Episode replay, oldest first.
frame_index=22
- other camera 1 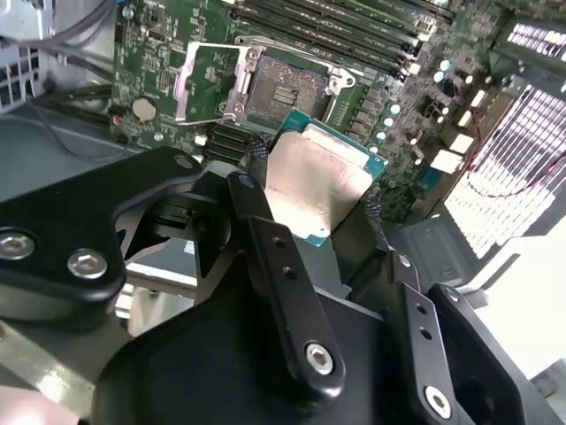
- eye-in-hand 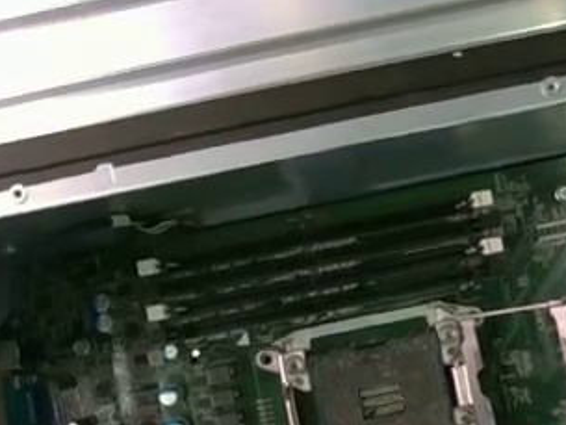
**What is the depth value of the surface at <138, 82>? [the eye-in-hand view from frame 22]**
Approx. 37.2 cm

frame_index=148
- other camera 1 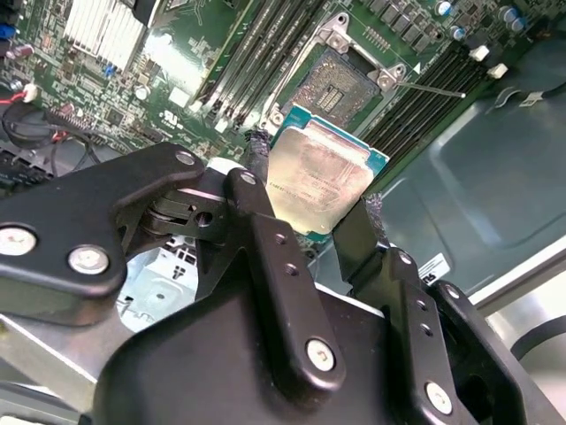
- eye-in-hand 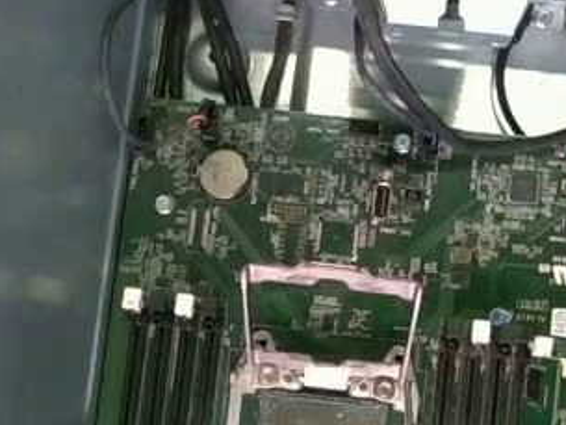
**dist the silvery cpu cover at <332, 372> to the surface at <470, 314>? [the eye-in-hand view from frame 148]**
Approx. 6.0 cm

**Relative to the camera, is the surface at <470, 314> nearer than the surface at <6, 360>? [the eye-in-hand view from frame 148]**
No

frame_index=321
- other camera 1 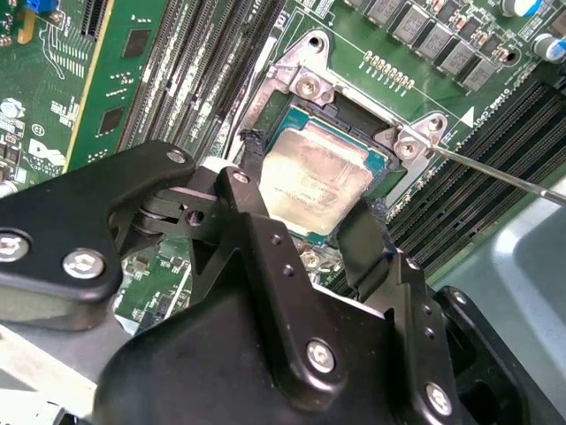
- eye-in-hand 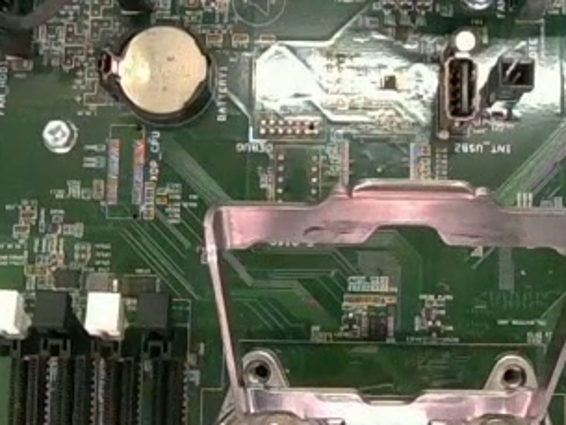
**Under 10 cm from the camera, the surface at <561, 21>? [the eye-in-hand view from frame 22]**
No

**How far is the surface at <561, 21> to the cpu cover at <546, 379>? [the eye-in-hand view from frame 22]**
Approx. 17.3 cm

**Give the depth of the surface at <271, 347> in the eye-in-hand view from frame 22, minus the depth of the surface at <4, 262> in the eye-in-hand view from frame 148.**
10.9 cm

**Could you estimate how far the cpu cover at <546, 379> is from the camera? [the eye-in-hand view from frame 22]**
Approx. 31.4 cm

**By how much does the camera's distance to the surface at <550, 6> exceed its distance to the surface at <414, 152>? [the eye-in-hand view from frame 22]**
Approx. 8.5 cm

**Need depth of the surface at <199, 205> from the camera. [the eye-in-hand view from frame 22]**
Approx. 31.8 cm

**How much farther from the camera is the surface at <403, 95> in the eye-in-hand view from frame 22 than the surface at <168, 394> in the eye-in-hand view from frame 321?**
2.6 cm

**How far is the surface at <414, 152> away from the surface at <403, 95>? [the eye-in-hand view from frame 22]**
Approx. 8.7 cm

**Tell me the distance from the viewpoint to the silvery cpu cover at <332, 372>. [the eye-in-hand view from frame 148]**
Approx. 28.6 cm

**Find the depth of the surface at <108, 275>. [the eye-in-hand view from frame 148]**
Approx. 30.2 cm

